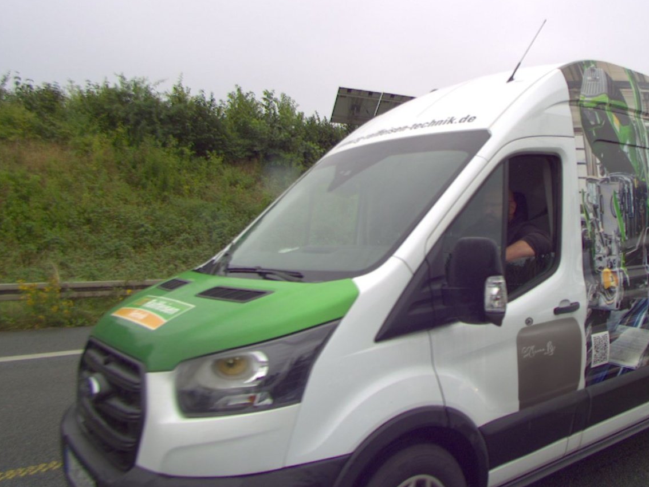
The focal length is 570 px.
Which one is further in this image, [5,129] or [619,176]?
[5,129]

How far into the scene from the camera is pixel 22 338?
9.63 m

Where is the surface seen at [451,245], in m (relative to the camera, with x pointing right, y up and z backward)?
(0.57, -0.01, -2.50)

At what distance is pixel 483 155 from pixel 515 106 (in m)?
0.44

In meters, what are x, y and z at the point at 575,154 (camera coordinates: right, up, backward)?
(1.41, 0.48, -3.04)

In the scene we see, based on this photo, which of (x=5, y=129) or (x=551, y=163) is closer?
(x=551, y=163)

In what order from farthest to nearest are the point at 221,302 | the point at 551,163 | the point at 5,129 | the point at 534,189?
the point at 5,129, the point at 534,189, the point at 551,163, the point at 221,302

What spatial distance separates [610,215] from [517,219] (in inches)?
22.4

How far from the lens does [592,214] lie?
10.0 ft

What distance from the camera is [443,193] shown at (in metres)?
2.53

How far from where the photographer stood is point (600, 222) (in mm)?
3150

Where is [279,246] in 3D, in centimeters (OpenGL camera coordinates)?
(-29, -2, -393)

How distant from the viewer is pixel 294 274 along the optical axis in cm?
287

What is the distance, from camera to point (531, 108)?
9.57ft

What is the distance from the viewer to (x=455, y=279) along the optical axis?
7.77 ft

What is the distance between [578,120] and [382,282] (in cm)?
163

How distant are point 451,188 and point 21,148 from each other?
19.4 m

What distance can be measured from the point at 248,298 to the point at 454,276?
90 cm

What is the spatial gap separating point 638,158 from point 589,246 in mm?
829

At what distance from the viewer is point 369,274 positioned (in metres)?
2.51

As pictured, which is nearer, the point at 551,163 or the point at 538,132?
the point at 538,132

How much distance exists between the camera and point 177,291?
3.11m

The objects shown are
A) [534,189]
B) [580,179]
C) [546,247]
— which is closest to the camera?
[546,247]
